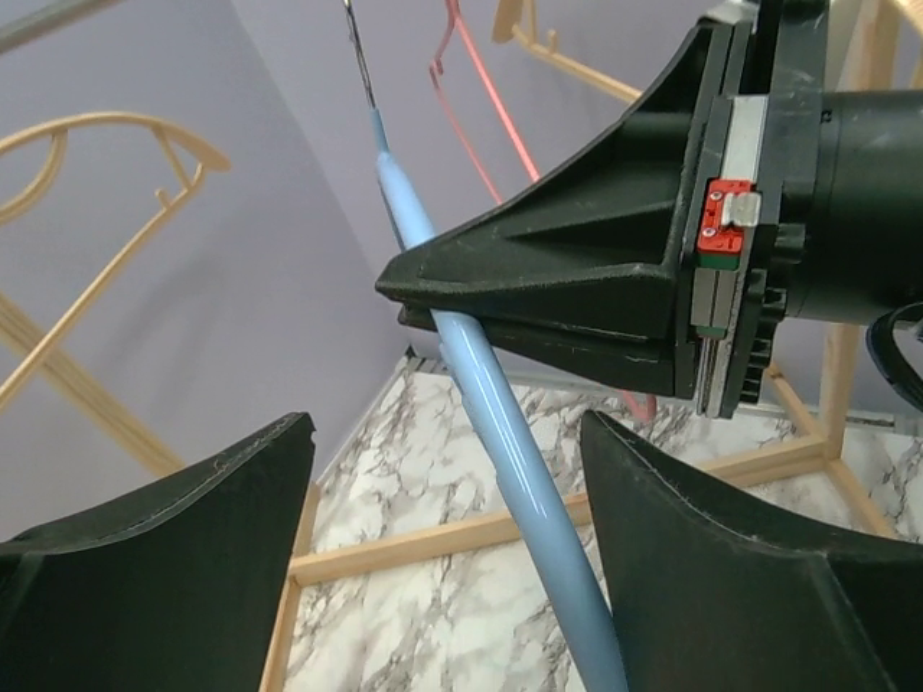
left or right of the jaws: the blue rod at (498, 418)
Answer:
Right
